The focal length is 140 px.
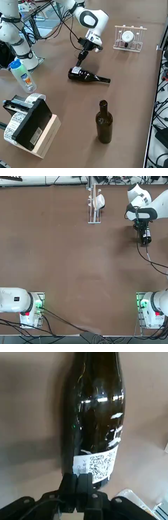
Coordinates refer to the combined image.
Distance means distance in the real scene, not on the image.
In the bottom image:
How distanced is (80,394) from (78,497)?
0.100 m

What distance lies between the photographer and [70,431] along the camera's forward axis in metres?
0.165

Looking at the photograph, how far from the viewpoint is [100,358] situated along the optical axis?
0.142 m

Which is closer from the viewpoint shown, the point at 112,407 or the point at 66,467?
the point at 112,407

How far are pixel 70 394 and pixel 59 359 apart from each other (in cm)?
5.9

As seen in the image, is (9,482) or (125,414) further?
(125,414)

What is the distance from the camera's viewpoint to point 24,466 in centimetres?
22.7

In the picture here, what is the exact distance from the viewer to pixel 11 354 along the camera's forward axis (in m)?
0.150

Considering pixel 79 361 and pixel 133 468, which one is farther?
pixel 133 468

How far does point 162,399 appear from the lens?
1.088 feet

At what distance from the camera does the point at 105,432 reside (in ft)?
0.525

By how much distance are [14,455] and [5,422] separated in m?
0.055

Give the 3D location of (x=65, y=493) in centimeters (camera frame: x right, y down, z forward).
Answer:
(-1.5, 4.5, 10.9)

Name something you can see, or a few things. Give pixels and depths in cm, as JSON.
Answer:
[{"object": "white label", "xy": [96, 463], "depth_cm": 17.7}]

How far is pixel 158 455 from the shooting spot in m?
0.486

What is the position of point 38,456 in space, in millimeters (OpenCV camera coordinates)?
(-75, 34, 231)

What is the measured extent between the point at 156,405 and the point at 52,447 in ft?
0.867

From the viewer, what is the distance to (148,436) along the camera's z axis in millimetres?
384
